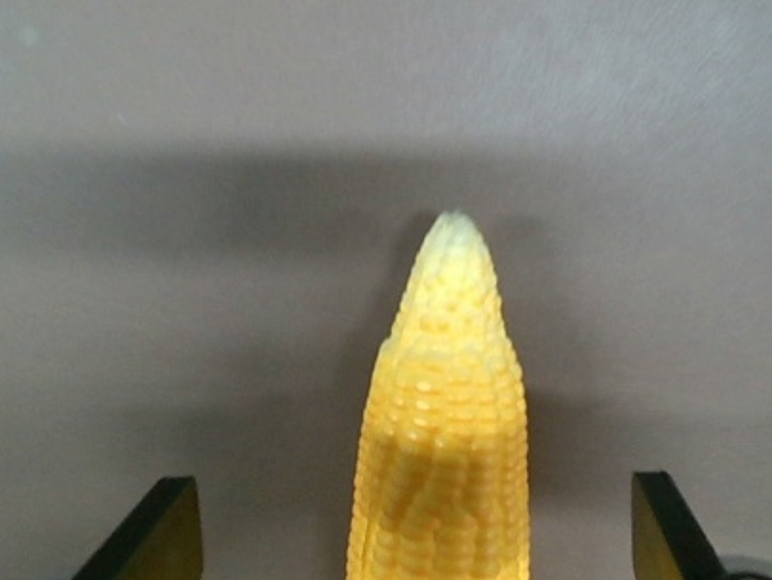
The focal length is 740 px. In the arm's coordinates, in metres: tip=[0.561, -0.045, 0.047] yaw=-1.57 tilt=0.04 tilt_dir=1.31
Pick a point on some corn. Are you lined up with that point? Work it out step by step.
Corn: pixel (438, 544)
Spot straight below the gripper: (419, 476)
Gap right in the picture ≈ 0.004 m
Gap up in the picture ≈ -0.017 m
Picture right, in the arm's axes = (cos(yaw), sin(yaw)) = (cos(-1.57), sin(-1.57)) = (0.001, -1.000)
Picture up, in the arm's axes = (-sin(yaw), cos(yaw)) = (1.000, 0.001)
Move = gap right · picture right + gap up · picture up = 0.004 · (0.001, -1.000) + (-0.017) · (1.000, 0.001) = (-0.017, -0.004) m
Target = tip + move = (0.561, -0.045) + (-0.017, -0.004) = (0.544, -0.049) m
Length of the move = √((-0.017)² + (-0.004)²) = 0.017 m
Lined up (within 0.02 m)? 0.017 < 0.02, so yes
